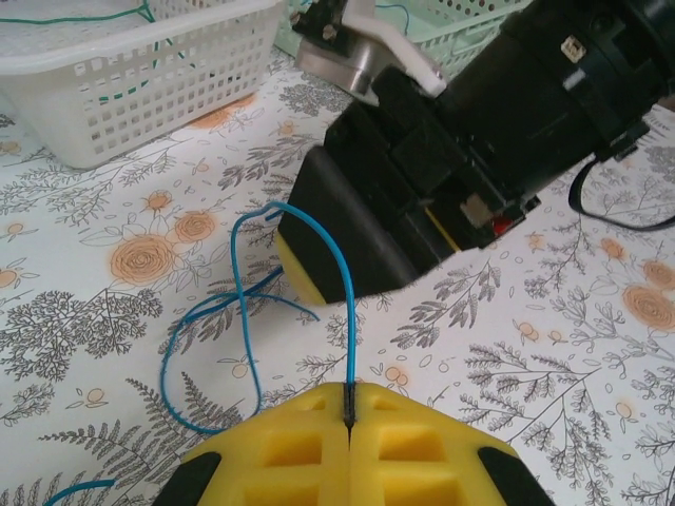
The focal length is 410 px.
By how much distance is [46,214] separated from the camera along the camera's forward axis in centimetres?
28.1

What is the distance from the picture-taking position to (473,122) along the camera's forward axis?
139 millimetres

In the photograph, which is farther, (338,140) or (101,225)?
(101,225)

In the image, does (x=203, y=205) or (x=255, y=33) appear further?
(x=255, y=33)

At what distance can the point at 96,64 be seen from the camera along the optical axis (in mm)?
242

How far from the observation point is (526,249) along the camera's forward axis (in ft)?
1.048

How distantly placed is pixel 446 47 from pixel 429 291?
0.843ft

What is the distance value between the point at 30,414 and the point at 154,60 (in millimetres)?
223

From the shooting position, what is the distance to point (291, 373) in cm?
23.2

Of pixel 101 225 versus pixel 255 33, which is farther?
pixel 255 33

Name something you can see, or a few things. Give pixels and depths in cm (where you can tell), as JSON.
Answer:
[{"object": "thin blue cable", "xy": [349, 306]}, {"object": "floral desk", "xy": [548, 348], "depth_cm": 26.4}]

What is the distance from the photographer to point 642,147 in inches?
17.47

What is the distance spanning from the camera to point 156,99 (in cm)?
30.4

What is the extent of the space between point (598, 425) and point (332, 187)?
8.48 inches

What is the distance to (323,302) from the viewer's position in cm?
15.7

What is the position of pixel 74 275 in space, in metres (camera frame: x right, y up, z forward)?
(-0.166, -0.014, 0.253)

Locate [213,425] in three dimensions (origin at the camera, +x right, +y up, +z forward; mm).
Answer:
(-65, -88, 209)
